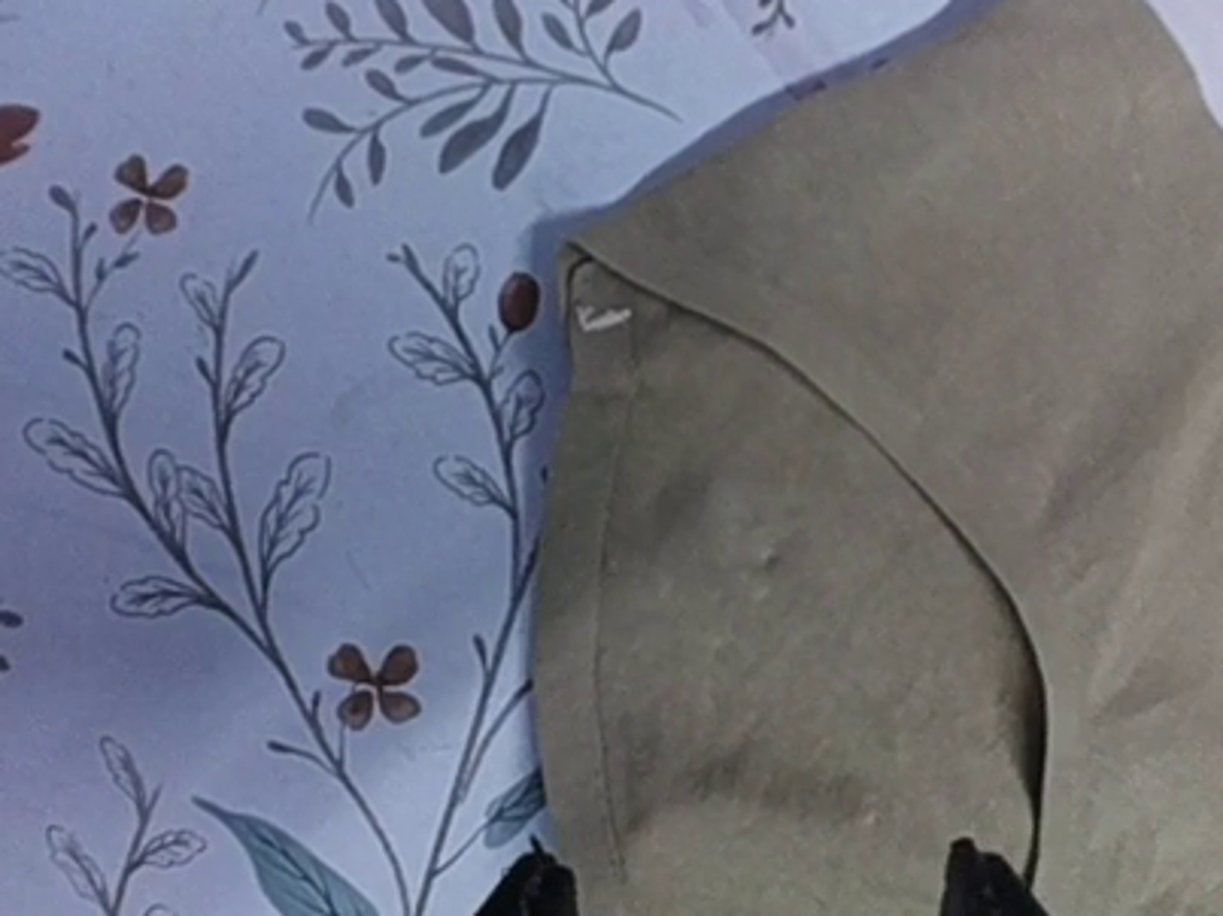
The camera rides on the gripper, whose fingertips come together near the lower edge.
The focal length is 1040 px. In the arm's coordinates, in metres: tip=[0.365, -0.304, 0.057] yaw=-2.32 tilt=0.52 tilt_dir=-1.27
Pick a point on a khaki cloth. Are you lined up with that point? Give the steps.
Khaki cloth: at (1015, 498)
Spot straight below the gripper: (663, 731)
Error right in the picture ≈ 0.056 m
Error up in the picture ≈ 0.033 m
Picture right, in the arm's axes = (cos(yaw), sin(yaw)) = (cos(-2.32), sin(-2.32)) = (-0.681, -0.732)
Picture up, in the arm's axes = (-sin(yaw), cos(yaw)) = (0.732, -0.681)
Move = error right × picture right + error up × picture up = 0.056 × (-0.681, -0.732) + 0.033 × (0.732, -0.681) = (-0.014, -0.063) m
New position = tip + move = (0.365, -0.304) + (-0.014, -0.063) = (0.351, -0.367) m
Length of the move = √((-0.014)² + (-0.063)²) = 0.065 m
Lined up (within 0.02 m)? 0.065 ≥ 0.02, so no
